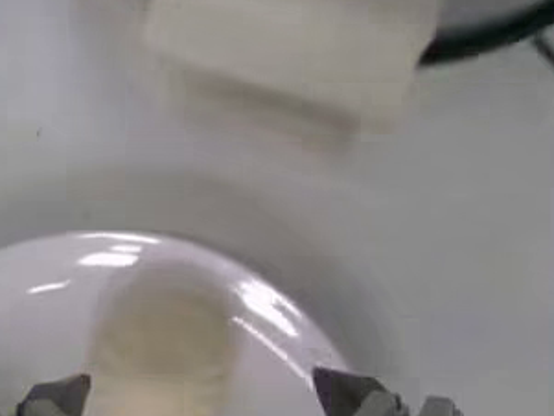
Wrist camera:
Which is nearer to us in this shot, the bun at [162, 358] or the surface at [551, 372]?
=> the bun at [162, 358]
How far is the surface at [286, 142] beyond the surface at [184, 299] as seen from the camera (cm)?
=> 5.4 cm
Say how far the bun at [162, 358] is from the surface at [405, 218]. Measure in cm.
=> 17.6 cm
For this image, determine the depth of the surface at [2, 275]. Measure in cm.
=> 30.8 cm
